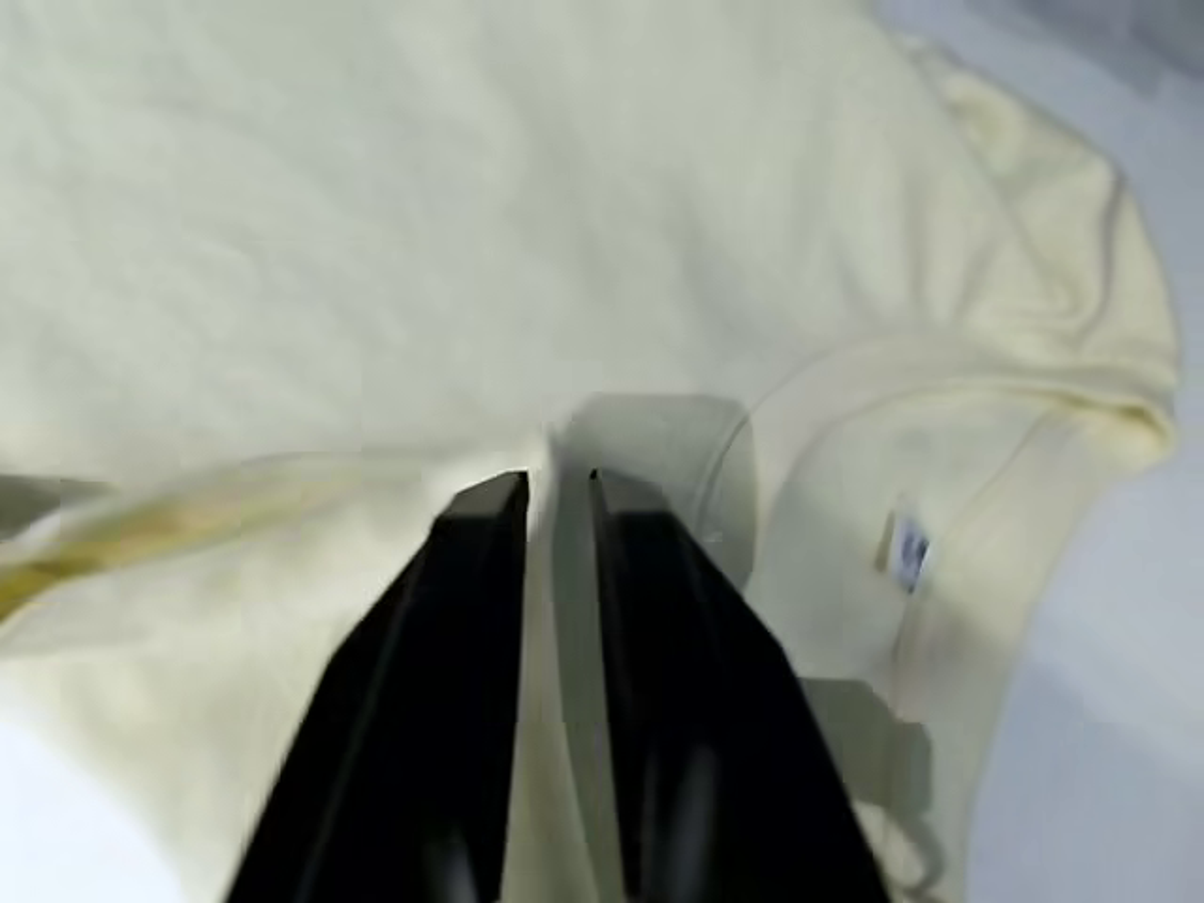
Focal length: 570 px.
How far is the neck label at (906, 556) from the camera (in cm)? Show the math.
True size ≈ 1.8 cm
Edge pixels: (902, 588), (912, 515)
Size in the image = √((912 − 902)² + (588 − 515)²) = 74 px
Distance = focal length × true size / size in the image = 570 × 1.8 / 74 = 13.9 cm
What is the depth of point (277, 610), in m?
0.104
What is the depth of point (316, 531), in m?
0.109
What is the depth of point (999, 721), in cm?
13.8
